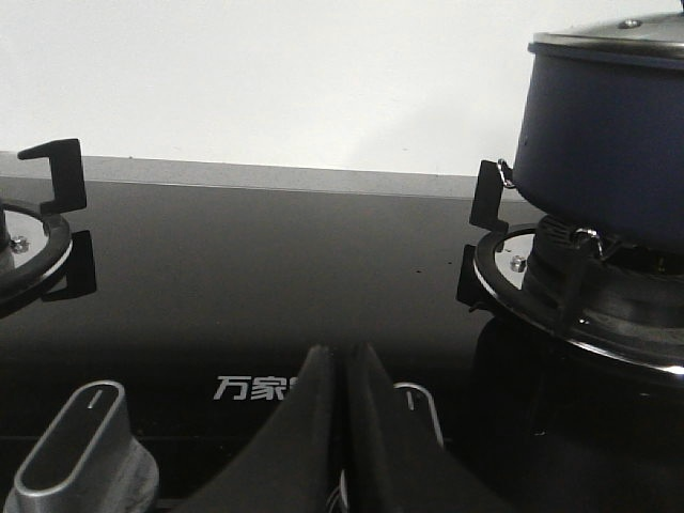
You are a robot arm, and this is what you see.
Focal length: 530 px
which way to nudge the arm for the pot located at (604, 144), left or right right
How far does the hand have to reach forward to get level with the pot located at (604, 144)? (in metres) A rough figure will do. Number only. 0.15
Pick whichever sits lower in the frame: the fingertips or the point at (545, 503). the point at (545, 503)
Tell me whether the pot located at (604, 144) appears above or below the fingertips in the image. above
